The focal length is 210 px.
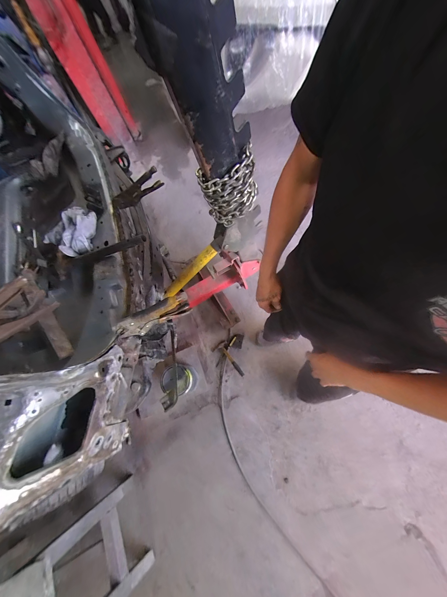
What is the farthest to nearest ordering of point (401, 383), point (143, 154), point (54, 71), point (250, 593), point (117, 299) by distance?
point (143, 154), point (54, 71), point (250, 593), point (117, 299), point (401, 383)

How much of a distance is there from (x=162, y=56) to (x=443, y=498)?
1.909 m

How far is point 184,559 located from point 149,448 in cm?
48.9

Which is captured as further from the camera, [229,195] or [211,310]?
[211,310]

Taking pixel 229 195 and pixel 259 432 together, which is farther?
pixel 259 432

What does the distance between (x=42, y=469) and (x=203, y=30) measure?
917mm

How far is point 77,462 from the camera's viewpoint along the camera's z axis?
43.9 cm

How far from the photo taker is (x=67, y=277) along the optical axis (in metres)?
0.674

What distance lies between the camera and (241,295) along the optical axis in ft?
4.631

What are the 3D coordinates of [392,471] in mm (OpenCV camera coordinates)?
(838, 856, 1032)

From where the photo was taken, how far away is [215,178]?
66.0 cm

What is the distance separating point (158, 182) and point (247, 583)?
166.8cm

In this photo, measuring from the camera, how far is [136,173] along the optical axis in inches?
71.24

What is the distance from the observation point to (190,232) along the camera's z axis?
1.584 meters

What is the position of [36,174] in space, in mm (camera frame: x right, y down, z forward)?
(-821, -541, 911)

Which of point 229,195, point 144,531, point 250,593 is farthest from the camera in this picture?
point 144,531

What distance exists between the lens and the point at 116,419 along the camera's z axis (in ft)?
1.797

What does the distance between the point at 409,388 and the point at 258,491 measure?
3.497 ft

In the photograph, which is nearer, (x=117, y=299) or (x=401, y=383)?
(x=401, y=383)

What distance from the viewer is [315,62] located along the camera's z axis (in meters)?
0.253

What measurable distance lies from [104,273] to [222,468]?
1.132 metres

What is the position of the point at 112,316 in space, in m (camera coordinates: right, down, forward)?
(-0.305, 0.050, 0.571)

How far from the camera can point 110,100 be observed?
5.234 feet
